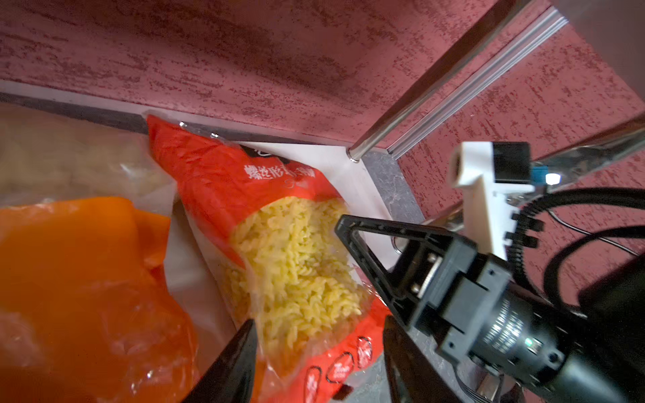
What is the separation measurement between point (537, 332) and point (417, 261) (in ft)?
0.26

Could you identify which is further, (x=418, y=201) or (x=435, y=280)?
(x=418, y=201)

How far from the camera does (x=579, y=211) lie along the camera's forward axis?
43.7 centimetres

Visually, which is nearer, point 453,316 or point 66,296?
point 66,296

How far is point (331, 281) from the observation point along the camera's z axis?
0.555ft

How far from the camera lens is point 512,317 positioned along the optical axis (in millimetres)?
141

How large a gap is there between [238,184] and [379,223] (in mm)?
106

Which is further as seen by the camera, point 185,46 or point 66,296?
point 185,46

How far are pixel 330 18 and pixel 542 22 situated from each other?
465 millimetres

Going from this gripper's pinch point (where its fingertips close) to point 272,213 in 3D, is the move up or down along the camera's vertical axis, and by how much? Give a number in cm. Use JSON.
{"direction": "up", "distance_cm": 4.2}

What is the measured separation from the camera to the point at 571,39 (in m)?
0.44

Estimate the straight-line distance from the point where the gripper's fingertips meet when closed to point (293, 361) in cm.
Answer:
5.7

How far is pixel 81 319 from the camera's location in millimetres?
87

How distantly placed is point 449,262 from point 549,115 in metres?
0.55

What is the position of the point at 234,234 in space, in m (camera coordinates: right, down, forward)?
(-0.058, 0.022, 0.154)

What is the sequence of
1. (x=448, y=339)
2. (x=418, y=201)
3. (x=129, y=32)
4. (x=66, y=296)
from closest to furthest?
(x=66, y=296) → (x=448, y=339) → (x=129, y=32) → (x=418, y=201)

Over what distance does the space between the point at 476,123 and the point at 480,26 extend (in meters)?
0.37

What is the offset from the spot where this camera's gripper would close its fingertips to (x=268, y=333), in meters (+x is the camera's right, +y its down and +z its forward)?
(-0.031, 0.026, 0.045)

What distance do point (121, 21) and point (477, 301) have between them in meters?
0.37

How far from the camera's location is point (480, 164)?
0.17 m

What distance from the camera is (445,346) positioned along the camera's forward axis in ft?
0.42

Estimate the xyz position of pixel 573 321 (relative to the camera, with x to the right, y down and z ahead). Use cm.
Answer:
(15.6, 7.0, 13.9)

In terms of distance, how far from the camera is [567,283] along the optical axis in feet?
1.49

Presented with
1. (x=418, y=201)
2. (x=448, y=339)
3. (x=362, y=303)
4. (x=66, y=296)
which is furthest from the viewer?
(x=418, y=201)

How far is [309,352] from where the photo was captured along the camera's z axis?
0.14m

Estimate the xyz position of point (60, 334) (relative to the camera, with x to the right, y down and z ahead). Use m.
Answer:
(-0.096, 0.046, 0.084)

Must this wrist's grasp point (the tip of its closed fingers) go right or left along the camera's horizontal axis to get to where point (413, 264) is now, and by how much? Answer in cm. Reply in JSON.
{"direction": "right", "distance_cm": 6.3}
